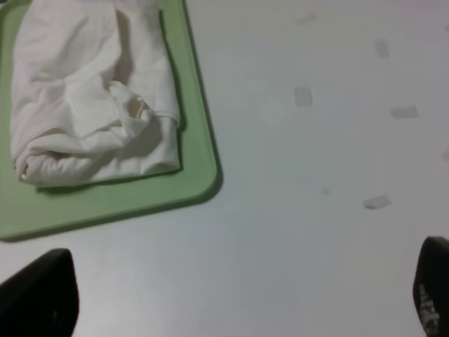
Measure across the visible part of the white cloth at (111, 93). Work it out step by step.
Physical span ≈ 17.8 cm
Edges: (12, 93), (175, 93)
Span in the image = 175 - 12 = 163 px
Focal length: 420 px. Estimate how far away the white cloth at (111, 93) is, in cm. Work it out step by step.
Depth = focal length * physical span / span in the image = 420 * 17.8 / 163 = 45.9 cm
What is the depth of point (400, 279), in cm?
40.8
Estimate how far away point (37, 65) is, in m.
0.488
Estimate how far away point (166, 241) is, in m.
0.431
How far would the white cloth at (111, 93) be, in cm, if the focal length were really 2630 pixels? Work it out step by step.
Depth = focal length * physical span / span in the image = 2630 * 17.8 / 163 = 287.2 cm
